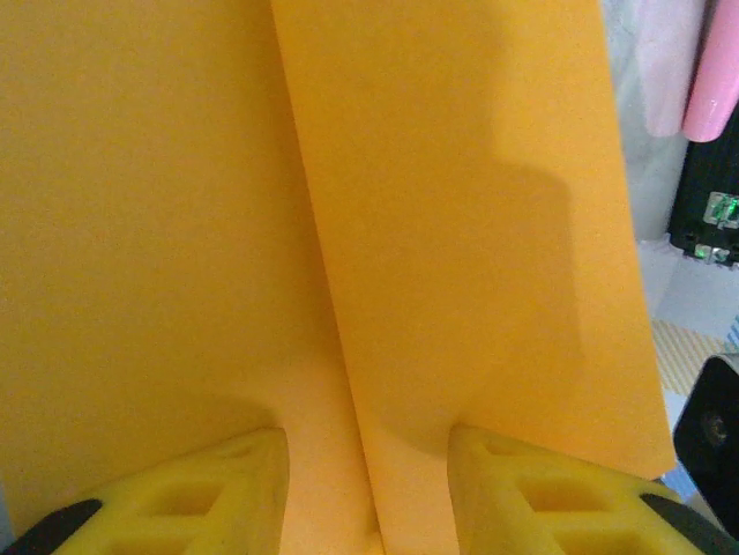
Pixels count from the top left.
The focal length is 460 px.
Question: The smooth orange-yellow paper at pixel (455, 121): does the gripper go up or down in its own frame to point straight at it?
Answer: up

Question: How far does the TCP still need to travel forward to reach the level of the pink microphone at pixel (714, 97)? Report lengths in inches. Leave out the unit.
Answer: 8.5

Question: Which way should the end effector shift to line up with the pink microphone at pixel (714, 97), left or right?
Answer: right

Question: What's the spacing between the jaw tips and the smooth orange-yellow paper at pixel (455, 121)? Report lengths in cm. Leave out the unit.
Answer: 6.6

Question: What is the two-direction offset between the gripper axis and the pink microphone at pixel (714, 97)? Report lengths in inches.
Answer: 8.1 to the right; 2.1 up

